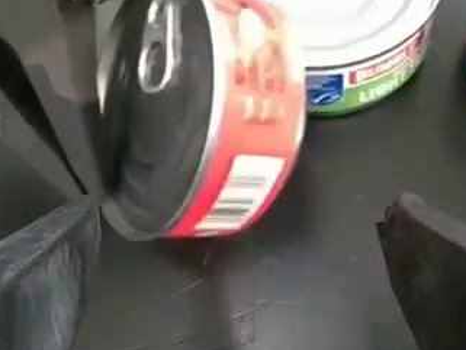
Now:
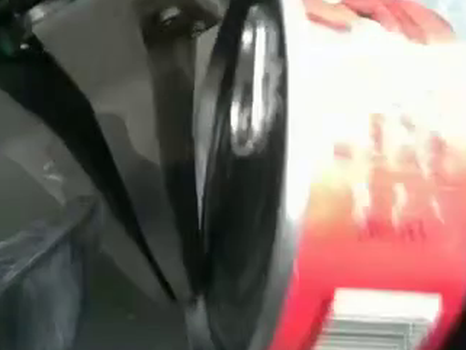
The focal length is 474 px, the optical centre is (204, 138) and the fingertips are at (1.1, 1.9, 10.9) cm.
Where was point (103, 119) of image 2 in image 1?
[30, 69]
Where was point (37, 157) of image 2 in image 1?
out of view
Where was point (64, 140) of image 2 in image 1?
out of view
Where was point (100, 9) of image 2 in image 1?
out of view
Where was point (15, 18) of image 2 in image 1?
out of view
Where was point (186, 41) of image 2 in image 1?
[89, 10]
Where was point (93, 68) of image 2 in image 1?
[23, 32]
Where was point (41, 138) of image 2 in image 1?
out of view
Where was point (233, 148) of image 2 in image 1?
[141, 88]
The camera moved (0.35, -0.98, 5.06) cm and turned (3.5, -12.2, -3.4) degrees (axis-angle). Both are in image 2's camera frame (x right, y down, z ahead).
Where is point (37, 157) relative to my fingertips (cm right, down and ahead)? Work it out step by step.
In image 1: out of view, so can't triangulate
Depth ≈ 11.3 cm
Right of the camera = (x − centre x) × depth ÷ focal length = (37 − 204) × 11.3 ÷ 474 = -4.0 cm
Down from the camera = (y − centre y) × depth ÷ focal length = (157 − 138) × 11.3 ÷ 474 = 0.5 cm
From the fingertips = (right, down, depth) − fingertips = (-4.0, 0.5, 11.3) − (1.1, 1.9, 10.9) = (-5.1, -1.4, 0.4) cm
Between the fingers? no
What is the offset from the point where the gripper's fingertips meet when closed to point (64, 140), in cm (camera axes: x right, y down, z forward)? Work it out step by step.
In image 1: out of view, so can't triangulate
Depth ≈ 11.1 cm
Right of the camera = (x − centre x) × depth ÷ focal length = (64 − 204) × 11.1 ÷ 474 = -3.3 cm
Down from the camera = (y − centre y) × depth ÷ focal length = (140 − 138) × 11.1 ÷ 474 = 0.0 cm
From the fingertips = (right, down, depth) − fingertips = (-3.3, 0.0, 11.1) − (1.1, 1.9, 10.9) = (-4.4, -1.9, 0.2) cm
Between the fingers? maybe
